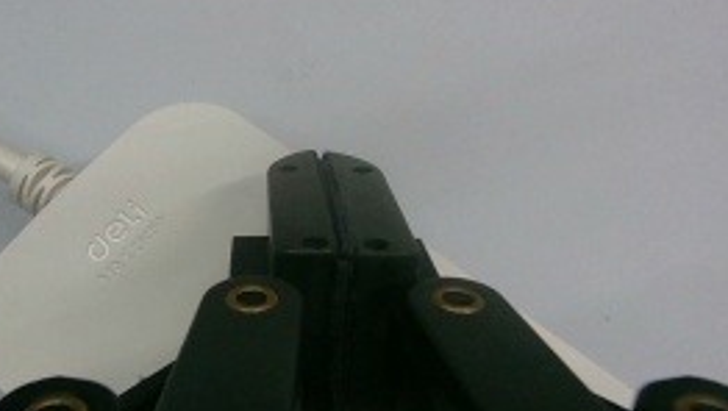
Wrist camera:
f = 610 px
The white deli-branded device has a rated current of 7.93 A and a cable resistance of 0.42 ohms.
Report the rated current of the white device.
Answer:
The white device's rated current is 7.93 A.
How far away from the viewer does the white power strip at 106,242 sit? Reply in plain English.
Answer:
Somewhere near 0.108 m.
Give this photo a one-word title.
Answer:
Gripper
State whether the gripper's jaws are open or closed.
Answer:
The gripper's jaws are closed.
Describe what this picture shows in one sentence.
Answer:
A black robotic gripper is in front of a white deli-branded device with a cable, on a plain pale surface.
